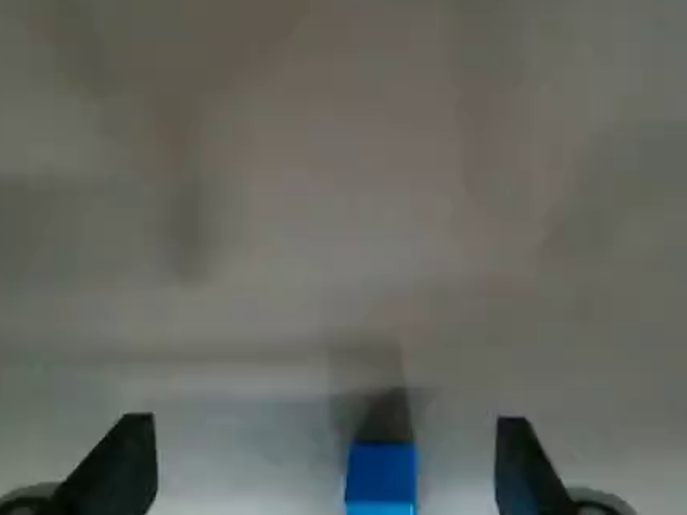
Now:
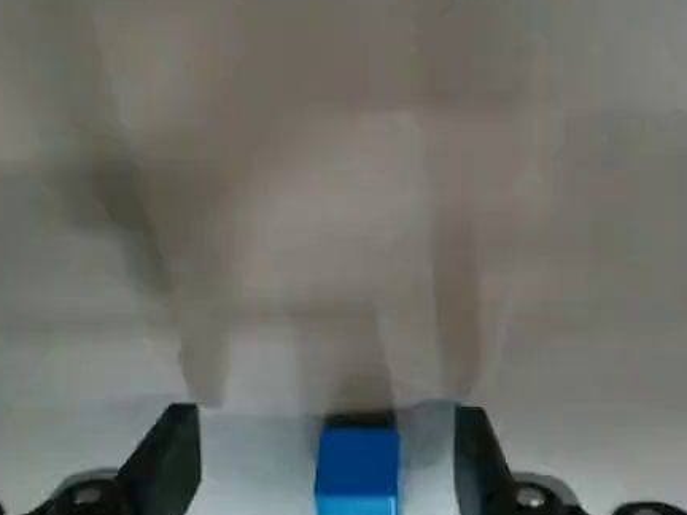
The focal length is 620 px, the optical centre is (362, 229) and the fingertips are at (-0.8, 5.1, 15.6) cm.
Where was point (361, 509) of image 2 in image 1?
[384, 514]
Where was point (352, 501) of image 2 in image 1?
[376, 507]
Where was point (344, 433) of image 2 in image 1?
[370, 448]
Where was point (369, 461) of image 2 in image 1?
[393, 472]
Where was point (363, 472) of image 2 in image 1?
[389, 482]
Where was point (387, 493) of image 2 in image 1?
[408, 500]
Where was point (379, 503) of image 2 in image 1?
[400, 508]
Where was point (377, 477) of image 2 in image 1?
[401, 486]
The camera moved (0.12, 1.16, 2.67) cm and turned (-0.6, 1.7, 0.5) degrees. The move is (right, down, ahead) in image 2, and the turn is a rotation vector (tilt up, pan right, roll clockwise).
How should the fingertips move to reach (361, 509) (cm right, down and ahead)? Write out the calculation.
In image 1: (384, 514)
Lens distortion: small
With the camera's turn undone = (384, 514) rotated by (0.6, -1.7, -0.5) degrees = (368, 506)
Disparity in x = 368 - 361 = 7 px, too small to triangulate
Estimated depth ≈ 13.7 cm
Right of the camera = (x - centre x) × depth / focal length = (361 - 362) × 13.7 / 620 = 0.0 cm
Down from the camera = (y - centre y) × depth / focal length = (509 - 229) × 13.7 / 620 = 6.2 cm
Offset = (right, down, depth) - fingertips = (0.0, 6.2, 13.7) - (-0.8, 5.1, 15.6) = (0.8, 1.1, -1.9) cm
Between the fingers? yes
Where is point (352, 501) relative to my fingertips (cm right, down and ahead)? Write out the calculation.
In image 1: (376, 507)
Lens distortion: small
With the camera's turn undone = (376, 507) rotated by (0.6, -1.7, -0.5) degrees = (360, 499)
Disparity in x = 360 - 352 = 8 px, too small to triangulate
Estimated depth ≈ 13.7 cm
Right of the camera = (x - centre x) × depth / focal length = (352 - 362) × 13.7 / 620 = -0.2 cm
Down from the camera = (y - centre y) × depth / focal length = (501 - 229) × 13.7 / 620 = 6.0 cm
Offset = (right, down, depth) - fingertips = (-0.2, 6.0, 13.7) - (-0.8, 5.1, 15.6) = (0.6, 0.9, -1.9) cm
Between the fingers? yes
